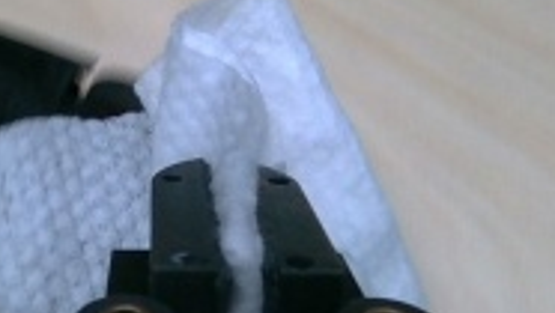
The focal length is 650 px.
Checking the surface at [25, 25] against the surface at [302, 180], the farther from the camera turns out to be the surface at [25, 25].
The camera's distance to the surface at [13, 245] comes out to 91 mm.
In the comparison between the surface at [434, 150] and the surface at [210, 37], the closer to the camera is the surface at [210, 37].
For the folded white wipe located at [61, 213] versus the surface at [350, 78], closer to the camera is the folded white wipe located at [61, 213].
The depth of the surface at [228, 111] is 98 mm.
